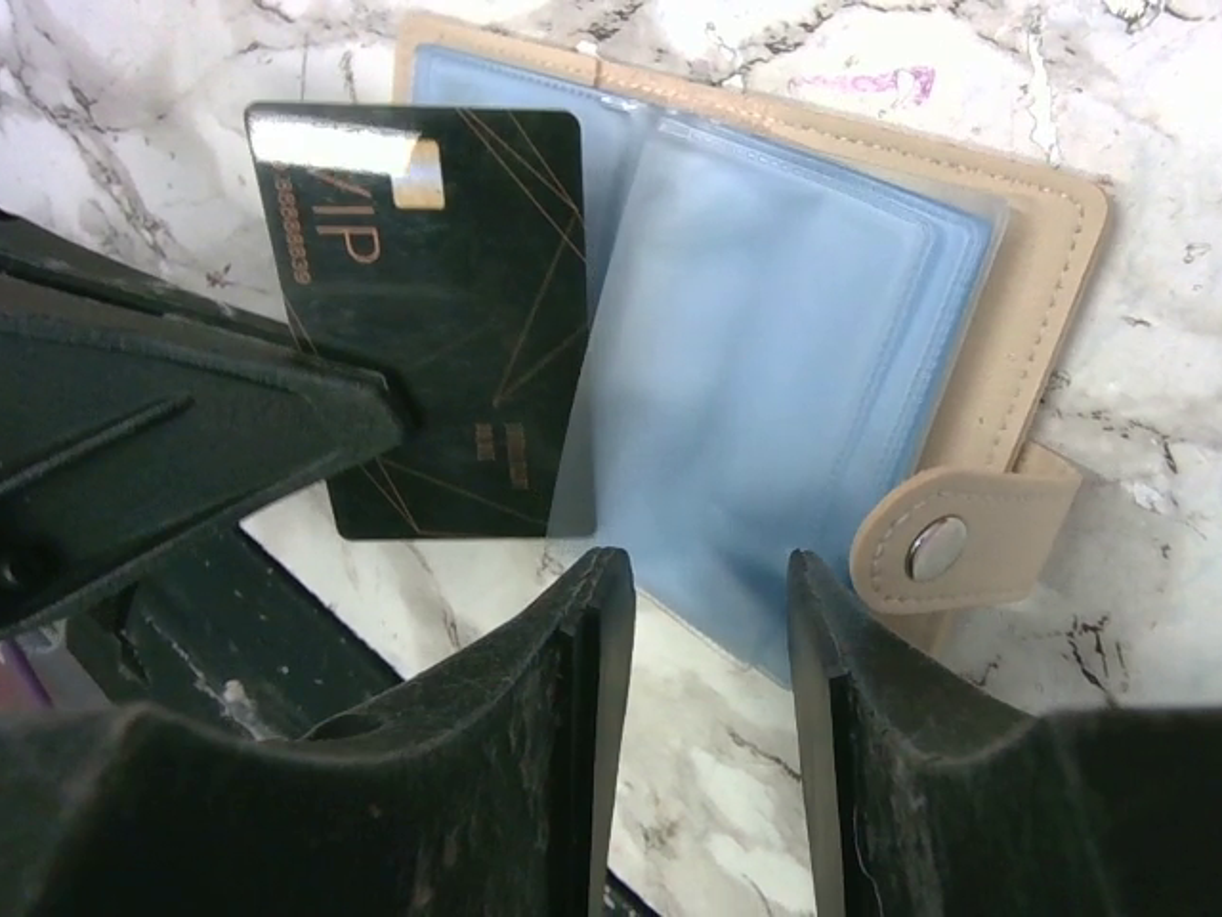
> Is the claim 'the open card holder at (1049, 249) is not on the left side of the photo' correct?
yes
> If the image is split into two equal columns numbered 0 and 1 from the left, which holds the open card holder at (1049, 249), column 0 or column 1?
column 1
